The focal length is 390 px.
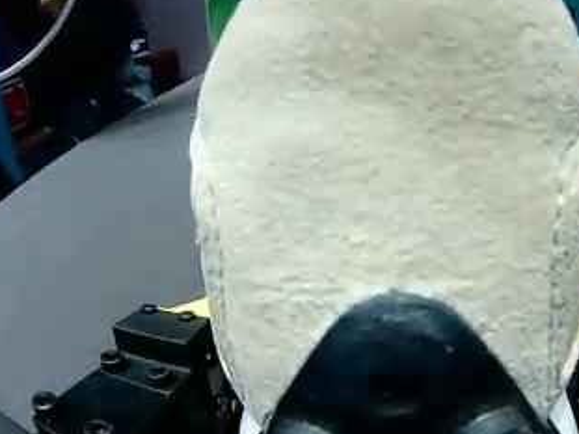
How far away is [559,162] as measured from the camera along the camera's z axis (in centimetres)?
5.1

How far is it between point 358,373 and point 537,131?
46 millimetres

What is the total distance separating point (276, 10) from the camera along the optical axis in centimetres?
5.9

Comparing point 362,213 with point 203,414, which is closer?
point 362,213

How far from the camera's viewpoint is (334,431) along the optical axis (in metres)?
0.055

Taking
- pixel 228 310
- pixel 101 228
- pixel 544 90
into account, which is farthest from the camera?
pixel 101 228

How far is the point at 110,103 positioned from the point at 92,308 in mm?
1319

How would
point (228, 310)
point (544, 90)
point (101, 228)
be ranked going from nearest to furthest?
point (544, 90), point (228, 310), point (101, 228)

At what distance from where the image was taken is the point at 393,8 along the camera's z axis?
0.052m

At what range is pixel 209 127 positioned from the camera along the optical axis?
2.71 inches

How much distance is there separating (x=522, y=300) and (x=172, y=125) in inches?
15.91

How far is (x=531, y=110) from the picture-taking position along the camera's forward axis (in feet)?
0.165

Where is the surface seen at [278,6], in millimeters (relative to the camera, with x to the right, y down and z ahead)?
(-3, -34, 59)

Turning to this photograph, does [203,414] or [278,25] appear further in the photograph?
[203,414]

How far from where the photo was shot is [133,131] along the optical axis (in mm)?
413

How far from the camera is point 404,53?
0.176 ft

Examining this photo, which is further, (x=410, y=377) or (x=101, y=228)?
(x=101, y=228)

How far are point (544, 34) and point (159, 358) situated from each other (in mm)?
98

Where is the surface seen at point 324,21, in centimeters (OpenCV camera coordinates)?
(0.4, -3.0, 5.6)

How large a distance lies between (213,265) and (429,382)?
0.041 meters

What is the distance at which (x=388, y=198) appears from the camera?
57 millimetres

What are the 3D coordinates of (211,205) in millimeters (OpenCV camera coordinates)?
(-14, -2, 68)

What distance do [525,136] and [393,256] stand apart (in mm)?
28
